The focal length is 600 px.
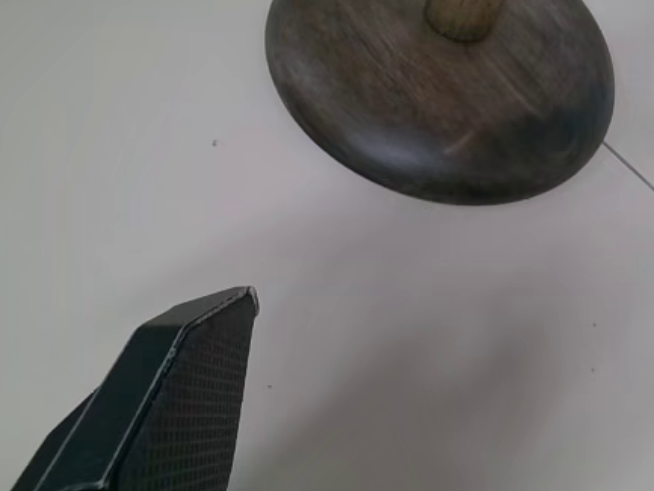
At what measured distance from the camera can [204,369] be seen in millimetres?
78

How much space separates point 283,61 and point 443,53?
57 mm

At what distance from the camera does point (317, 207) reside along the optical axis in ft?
0.643

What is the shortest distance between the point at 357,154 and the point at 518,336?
3.12 inches

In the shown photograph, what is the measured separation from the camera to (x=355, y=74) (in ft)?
0.682

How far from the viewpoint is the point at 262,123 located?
20.9 cm

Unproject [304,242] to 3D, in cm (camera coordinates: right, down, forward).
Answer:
(-0.7, -0.1, 18.9)

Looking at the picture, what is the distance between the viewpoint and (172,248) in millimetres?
182

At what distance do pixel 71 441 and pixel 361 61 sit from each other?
0.175 m

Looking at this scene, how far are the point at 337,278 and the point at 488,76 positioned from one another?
94mm

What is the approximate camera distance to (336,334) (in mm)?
176

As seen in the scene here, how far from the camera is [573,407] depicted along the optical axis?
0.566 feet

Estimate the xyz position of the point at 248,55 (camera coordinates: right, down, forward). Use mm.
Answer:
(-28, -69, 221)

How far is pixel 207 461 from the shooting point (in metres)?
0.077

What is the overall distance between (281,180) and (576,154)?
106mm

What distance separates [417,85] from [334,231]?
61 mm

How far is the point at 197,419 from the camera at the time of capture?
75 millimetres

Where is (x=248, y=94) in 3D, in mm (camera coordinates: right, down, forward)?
(-27, -53, 214)

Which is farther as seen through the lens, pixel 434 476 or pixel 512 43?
pixel 512 43
